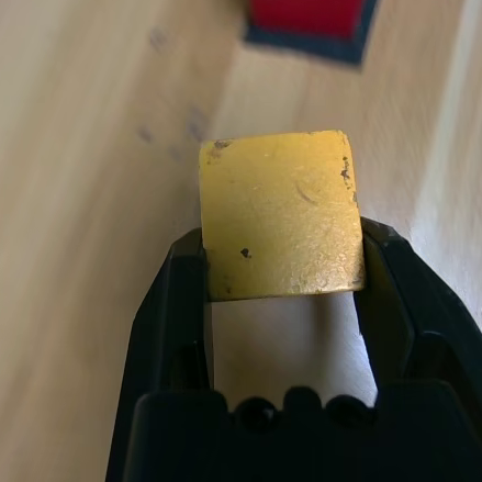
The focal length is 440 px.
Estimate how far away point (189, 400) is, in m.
0.063
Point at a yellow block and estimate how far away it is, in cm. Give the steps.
Location: (280, 213)
Edges: (274, 135), (287, 294)
Size in pixels = √((287 - 274)² + (294 - 135)²) = 160 px
Real size ≈ 4.1 cm
Depth = focal length · real size / size in pixels = 440 · 4.1 / 160 = 11.3 cm
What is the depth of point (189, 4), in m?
0.188
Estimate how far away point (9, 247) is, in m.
0.176
